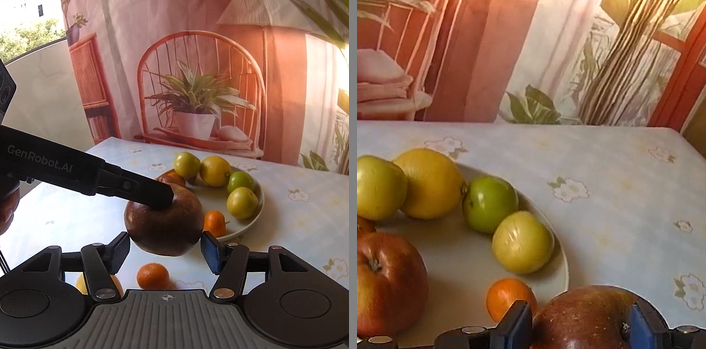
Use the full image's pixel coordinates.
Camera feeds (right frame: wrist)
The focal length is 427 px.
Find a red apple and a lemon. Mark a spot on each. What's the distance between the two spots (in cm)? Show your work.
Red apple: pixel (380, 284), depth ≈ 21.5 cm
Lemon: pixel (431, 182), depth ≈ 30.2 cm
Gap in the image plane ≈ 6.2 cm
Depth gap = 30.2 − 21.5 = 8.7 cm
Total distance = √(gap in the image plane² + depth gap²) = √(6.2² + 8.7²) = 10.7 cm
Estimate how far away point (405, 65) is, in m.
0.481
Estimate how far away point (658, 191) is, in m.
0.511
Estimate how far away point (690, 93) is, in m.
0.759
